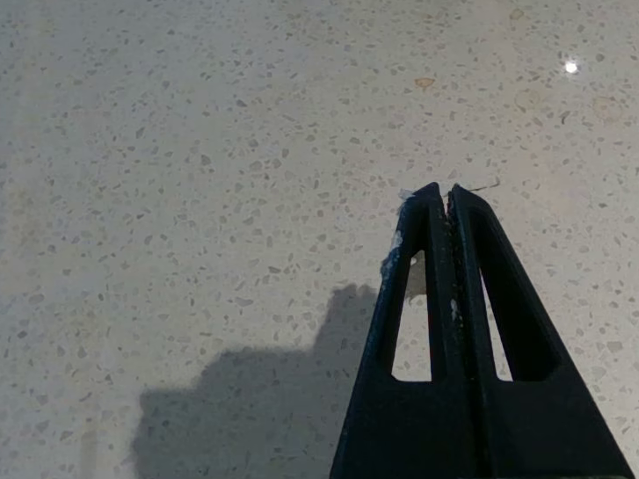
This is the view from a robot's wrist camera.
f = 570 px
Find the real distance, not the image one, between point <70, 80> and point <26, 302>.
roughly 0.107m

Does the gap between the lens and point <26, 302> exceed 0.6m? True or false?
false

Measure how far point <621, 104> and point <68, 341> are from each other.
roughly 0.253m

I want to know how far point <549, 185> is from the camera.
roughly 0.234m

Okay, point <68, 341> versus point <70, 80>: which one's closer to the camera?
point <68, 341>

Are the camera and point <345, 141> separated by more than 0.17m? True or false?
true

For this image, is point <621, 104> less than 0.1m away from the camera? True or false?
false

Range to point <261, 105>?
roughly 0.265m

